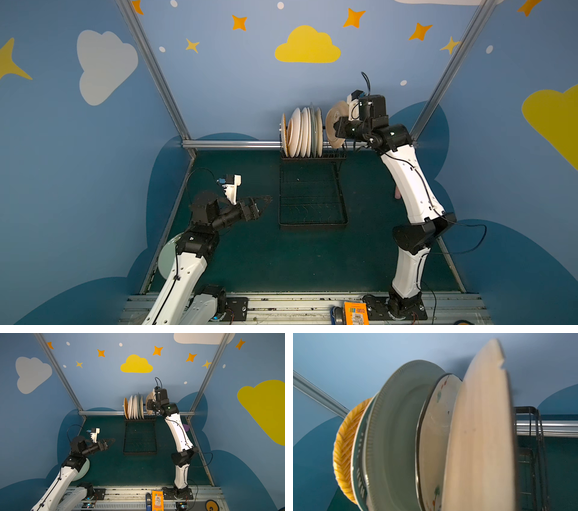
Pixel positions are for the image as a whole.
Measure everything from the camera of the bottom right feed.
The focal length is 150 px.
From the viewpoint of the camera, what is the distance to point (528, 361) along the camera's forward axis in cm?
29.7

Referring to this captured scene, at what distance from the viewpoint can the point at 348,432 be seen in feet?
0.754

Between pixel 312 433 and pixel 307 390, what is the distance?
15.7 cm

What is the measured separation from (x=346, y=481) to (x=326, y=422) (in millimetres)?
608

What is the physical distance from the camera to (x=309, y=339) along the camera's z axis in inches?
17.29

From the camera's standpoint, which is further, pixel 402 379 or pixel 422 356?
pixel 422 356

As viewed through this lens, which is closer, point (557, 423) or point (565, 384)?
point (565, 384)

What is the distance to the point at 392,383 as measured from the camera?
0.509ft

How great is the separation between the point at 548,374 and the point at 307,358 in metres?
0.658

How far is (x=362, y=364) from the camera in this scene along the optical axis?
46.0 cm

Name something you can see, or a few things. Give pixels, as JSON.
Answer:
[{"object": "cream plate", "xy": [480, 464]}]

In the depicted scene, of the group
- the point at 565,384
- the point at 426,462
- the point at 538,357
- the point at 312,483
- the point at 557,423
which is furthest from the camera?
the point at 312,483

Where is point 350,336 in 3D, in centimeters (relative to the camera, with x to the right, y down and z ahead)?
(-19.3, -18.5, 38.7)

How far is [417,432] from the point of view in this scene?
0.139m

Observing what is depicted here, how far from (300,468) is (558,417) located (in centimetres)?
89.1

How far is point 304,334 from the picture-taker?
0.430 metres

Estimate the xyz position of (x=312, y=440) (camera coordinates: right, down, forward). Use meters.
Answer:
(-0.482, 0.068, 0.677)

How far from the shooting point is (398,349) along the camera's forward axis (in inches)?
14.75
